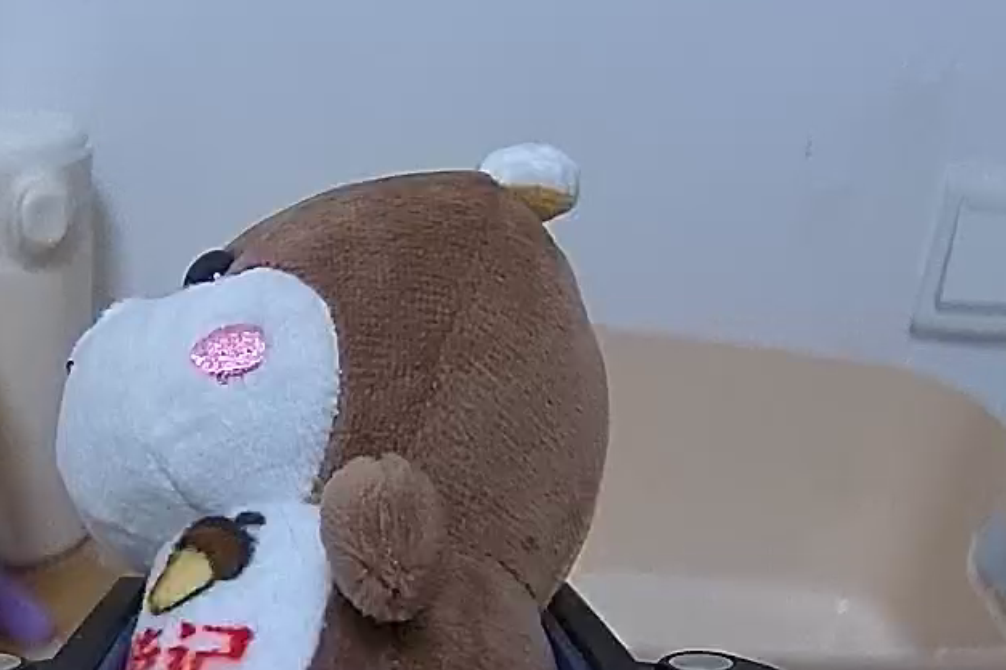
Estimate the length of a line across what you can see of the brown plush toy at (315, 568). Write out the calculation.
True size ~ 4.8 cm
Endpoints: (146, 594), (586, 528)
Apparent size = sqrt((586 - 146)**2 + (594 - 528)**2) = 445 px
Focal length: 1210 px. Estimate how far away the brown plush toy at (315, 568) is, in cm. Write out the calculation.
Distance from the camera = focal length * true size / apparent size = 1210 * 4.8 / 445 = 13.1 cm
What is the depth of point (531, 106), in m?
0.521
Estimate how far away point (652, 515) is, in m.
0.497
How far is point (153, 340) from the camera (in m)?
0.128
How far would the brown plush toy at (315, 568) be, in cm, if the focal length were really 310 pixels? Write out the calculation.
Distance from the camera = focal length * true size / apparent size = 310 * 4.8 / 445 = 3.3 cm
